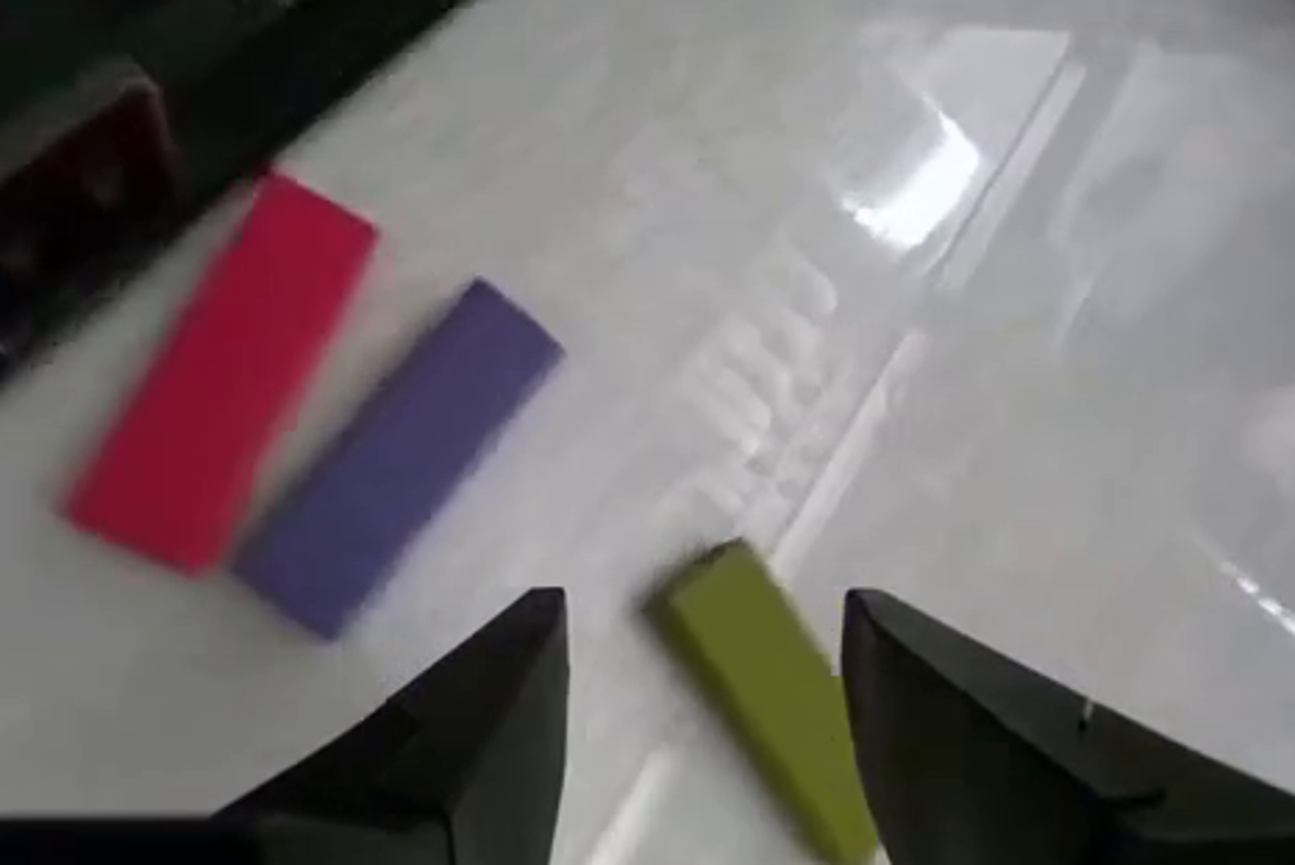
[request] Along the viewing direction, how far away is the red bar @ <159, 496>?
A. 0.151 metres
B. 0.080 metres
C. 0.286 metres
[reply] A. 0.151 metres
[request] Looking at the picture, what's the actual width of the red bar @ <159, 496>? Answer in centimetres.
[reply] 2.2 centimetres
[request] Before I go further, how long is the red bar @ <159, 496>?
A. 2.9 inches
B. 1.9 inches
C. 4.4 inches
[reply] A. 2.9 inches
